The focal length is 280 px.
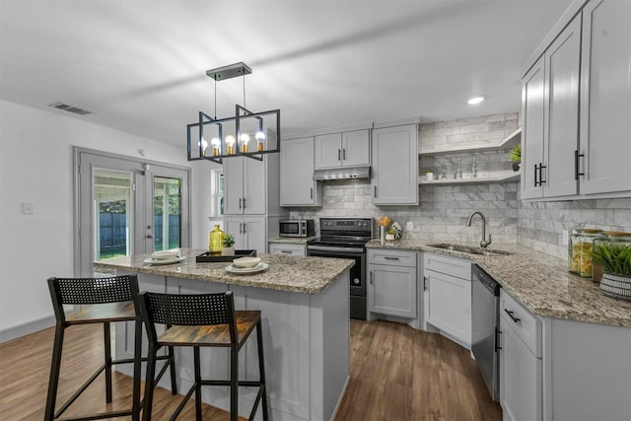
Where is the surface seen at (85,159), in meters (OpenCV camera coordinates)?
(-2.94, -0.65, 3.53)

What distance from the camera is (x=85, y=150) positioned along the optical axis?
3506mm

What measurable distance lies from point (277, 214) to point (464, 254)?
2.53 meters

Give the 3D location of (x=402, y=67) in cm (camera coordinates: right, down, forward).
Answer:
(70, -114, 221)

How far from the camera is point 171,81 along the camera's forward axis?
2438 mm

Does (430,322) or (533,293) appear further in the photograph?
(430,322)

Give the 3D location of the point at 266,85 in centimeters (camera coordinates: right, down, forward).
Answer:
(-44, -114, 251)

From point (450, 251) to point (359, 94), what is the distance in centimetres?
176

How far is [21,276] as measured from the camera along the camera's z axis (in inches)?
116

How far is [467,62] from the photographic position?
2137 millimetres

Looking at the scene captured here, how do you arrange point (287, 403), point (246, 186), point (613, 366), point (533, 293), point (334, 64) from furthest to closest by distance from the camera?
point (246, 186), point (334, 64), point (287, 403), point (533, 293), point (613, 366)

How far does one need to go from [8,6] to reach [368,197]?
354 centimetres

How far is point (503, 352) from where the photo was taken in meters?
1.64

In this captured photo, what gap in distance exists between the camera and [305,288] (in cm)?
141

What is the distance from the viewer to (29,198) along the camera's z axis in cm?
302

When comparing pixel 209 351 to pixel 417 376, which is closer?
pixel 209 351

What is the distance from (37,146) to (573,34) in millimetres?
4783

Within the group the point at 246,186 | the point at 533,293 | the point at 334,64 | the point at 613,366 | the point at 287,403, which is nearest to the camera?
the point at 613,366

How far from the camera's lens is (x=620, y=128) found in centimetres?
114

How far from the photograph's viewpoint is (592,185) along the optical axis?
1316mm

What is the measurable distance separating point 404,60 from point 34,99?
3.62 m

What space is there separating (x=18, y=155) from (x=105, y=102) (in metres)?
1.13
